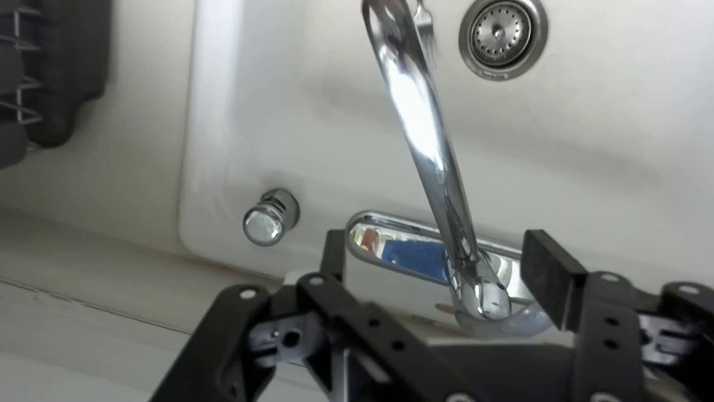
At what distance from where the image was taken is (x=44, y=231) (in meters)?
0.462

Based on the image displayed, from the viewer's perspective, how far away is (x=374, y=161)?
0.409 metres

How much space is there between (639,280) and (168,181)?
1.651 ft

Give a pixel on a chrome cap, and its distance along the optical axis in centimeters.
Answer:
(265, 223), 37.9 centimeters

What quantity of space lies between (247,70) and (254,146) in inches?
2.95

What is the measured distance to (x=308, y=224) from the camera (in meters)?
0.436

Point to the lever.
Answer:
(516,324)

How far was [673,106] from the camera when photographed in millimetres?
529

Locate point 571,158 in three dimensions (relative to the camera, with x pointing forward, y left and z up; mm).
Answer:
(568, -294, 62)

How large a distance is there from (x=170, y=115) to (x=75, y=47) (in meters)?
0.100

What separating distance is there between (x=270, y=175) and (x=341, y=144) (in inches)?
3.20

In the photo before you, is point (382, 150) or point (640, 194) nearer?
point (382, 150)

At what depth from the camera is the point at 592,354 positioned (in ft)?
0.269

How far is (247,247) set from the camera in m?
0.454

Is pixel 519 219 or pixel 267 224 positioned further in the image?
pixel 519 219

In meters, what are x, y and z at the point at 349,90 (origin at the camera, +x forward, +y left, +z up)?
(0.397, 0.010, 0.109)

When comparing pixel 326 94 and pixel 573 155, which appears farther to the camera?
pixel 573 155

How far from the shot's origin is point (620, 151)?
1.824 feet

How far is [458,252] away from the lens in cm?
35.7
